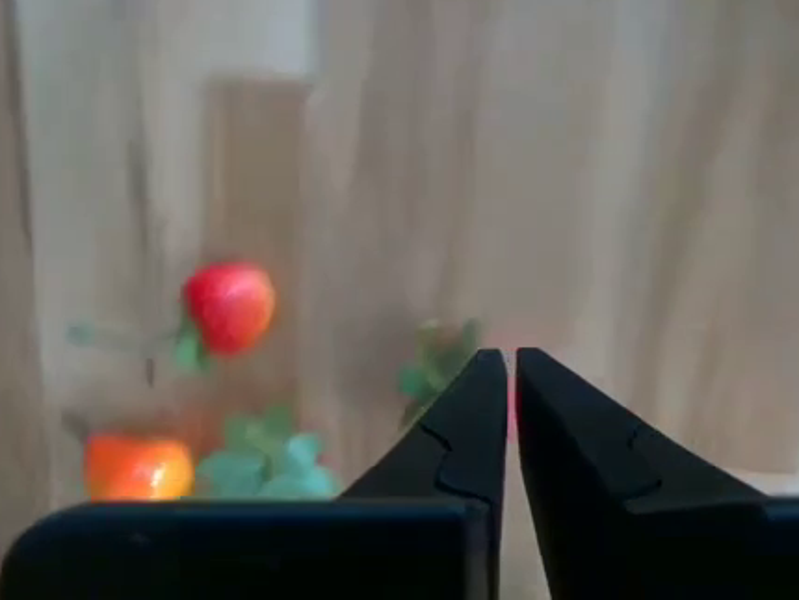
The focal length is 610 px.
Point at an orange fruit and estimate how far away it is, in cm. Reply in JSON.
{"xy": [136, 469], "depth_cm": 18.3}
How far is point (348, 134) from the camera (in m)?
0.178
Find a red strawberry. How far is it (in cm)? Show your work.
Location: (227, 290)
Edge pixels: (189, 320), (274, 292)
Size in the image = sqrt((274 - 189)^2 + (320 - 292)^2) = 89 px
Physical size ≈ 2.5 cm
Depth = focal length * physical size / size in the image = 610 * 2.5 / 89 = 17.1 cm
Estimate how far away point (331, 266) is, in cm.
18.6
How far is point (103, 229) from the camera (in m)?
0.187
